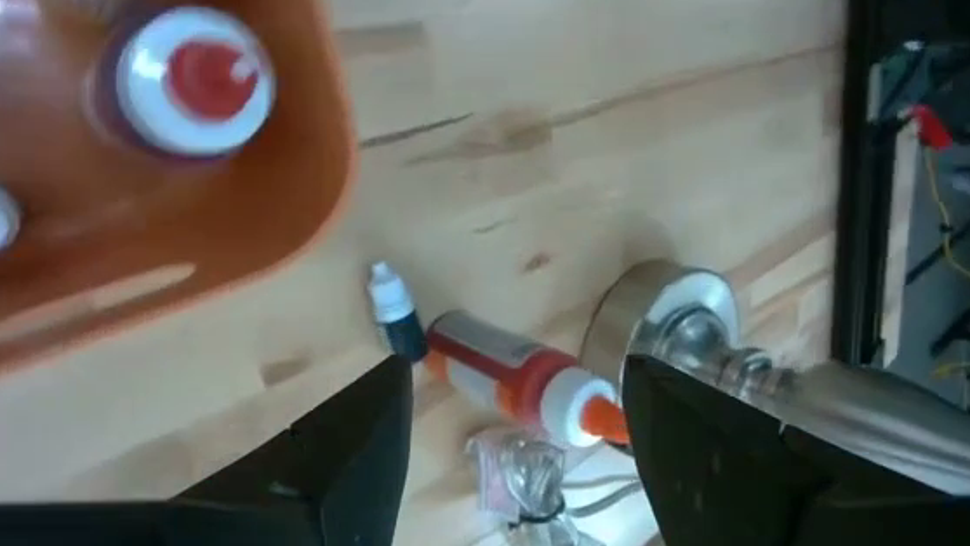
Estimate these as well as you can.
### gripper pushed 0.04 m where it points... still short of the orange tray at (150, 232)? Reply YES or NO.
YES.

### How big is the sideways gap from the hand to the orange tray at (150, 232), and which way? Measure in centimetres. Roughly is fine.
12 to the left

